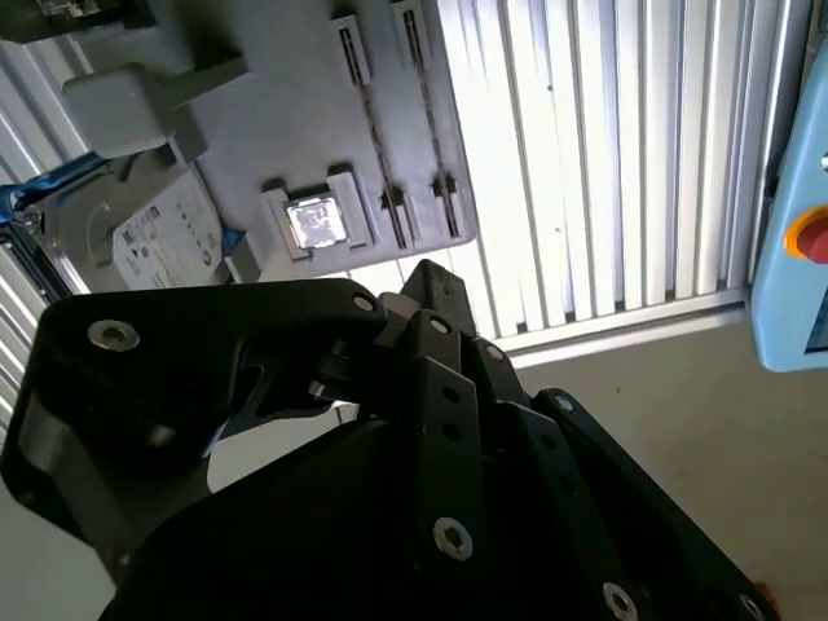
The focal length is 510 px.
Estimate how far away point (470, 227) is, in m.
0.36
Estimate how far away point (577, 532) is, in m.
0.07
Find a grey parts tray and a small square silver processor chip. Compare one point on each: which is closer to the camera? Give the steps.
Grey parts tray: at (346, 89), depth ≈ 31.2 cm
Small square silver processor chip: at (317, 225), depth ≈ 34.7 cm
Compare the depths: 31.2 < 34.7
Closer: grey parts tray
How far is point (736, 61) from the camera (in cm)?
31.4
